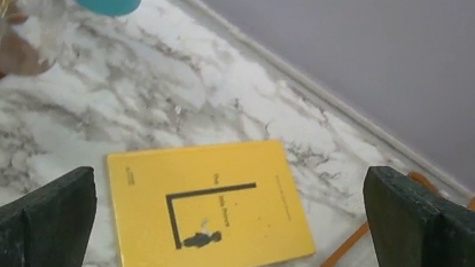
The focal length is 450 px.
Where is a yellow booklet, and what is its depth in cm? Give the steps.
Position in the image: (207, 211)
Endpoints: (116, 224), (299, 196)
Size in the image = √((299 − 116)² + (224 − 196)²) = 185 px
True size ≈ 21.3 cm
Depth = focal length × true size / size in the image = 450 × 21.3 / 185 = 51.8 cm
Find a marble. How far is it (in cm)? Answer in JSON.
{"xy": [155, 77], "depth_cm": 57.5}
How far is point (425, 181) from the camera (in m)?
0.610
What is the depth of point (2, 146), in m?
0.462
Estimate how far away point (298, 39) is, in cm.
64.4
